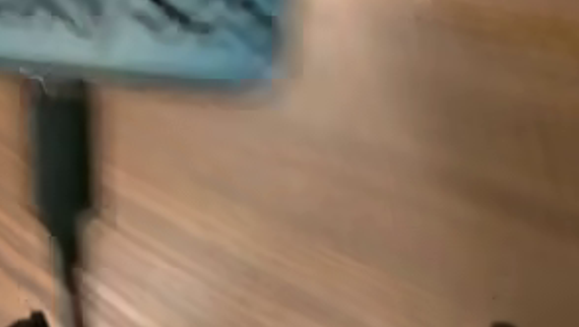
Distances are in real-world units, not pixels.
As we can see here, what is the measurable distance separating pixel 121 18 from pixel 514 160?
23.8cm

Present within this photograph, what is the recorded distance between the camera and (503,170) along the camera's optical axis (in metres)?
0.292

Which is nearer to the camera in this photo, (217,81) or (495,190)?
(217,81)

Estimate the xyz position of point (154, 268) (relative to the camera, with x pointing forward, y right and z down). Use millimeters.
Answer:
(396, -83, 64)

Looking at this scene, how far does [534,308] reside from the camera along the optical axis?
0.288 metres

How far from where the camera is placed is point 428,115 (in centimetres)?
30.9

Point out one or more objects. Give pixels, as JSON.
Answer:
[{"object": "charger", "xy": [62, 148]}]

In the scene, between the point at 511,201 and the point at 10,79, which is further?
the point at 10,79

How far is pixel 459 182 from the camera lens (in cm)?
30.3

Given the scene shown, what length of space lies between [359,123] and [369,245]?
2.42 inches

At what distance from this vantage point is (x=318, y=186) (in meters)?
0.339

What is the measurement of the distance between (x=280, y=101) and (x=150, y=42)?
0.261m

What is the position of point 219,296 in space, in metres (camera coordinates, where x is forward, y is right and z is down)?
(0.372, -0.040, 0.076)

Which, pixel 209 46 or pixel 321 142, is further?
pixel 321 142

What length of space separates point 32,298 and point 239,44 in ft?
1.385

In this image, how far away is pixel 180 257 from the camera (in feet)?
1.267

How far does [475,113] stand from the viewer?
0.978 ft

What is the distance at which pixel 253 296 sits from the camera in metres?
0.361
